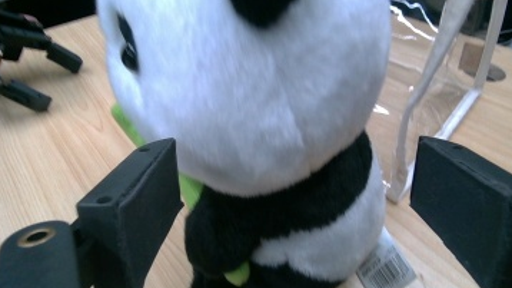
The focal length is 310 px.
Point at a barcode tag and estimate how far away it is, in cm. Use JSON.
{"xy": [385, 271], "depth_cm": 20.3}
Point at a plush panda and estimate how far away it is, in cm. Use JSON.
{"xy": [246, 40], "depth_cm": 10.0}
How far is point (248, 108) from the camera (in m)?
0.105
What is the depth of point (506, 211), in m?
0.064
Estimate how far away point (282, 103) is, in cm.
10.5
